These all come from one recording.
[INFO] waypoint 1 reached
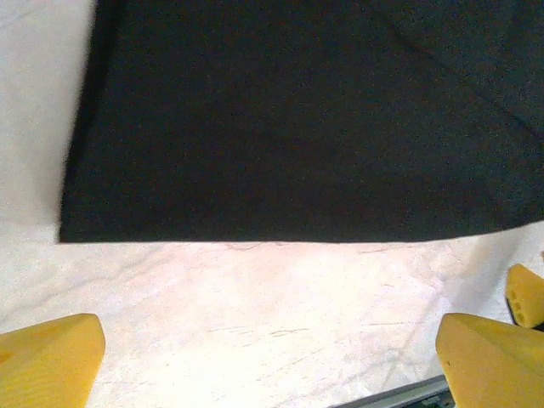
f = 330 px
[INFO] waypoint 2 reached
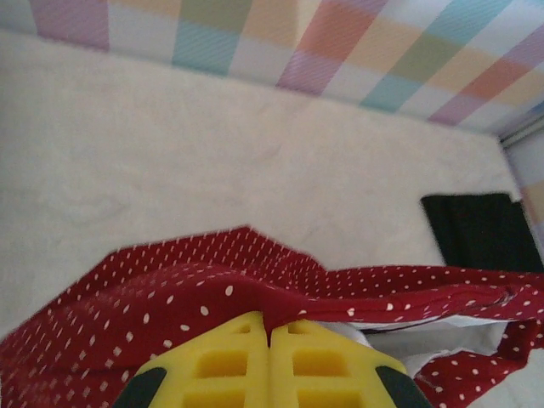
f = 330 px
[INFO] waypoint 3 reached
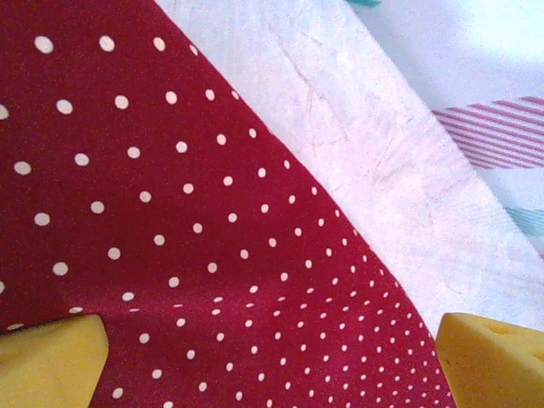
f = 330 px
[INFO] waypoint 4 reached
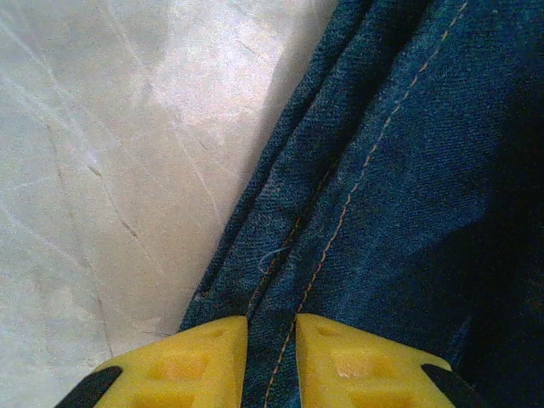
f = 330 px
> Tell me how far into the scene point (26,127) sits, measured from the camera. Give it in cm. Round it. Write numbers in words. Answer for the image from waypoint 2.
thirty-nine centimetres
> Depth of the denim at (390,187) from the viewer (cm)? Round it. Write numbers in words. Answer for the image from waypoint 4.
nine centimetres
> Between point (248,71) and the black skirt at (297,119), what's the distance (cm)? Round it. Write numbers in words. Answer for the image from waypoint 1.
three centimetres
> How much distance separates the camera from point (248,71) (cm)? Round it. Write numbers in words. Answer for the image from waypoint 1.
thirteen centimetres
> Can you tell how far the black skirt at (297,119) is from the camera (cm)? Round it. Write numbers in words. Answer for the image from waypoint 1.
fifteen centimetres
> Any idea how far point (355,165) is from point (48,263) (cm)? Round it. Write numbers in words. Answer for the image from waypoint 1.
fourteen centimetres
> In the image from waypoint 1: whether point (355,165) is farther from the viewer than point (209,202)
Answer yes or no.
yes
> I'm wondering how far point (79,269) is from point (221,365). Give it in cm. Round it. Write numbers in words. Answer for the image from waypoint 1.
eleven centimetres
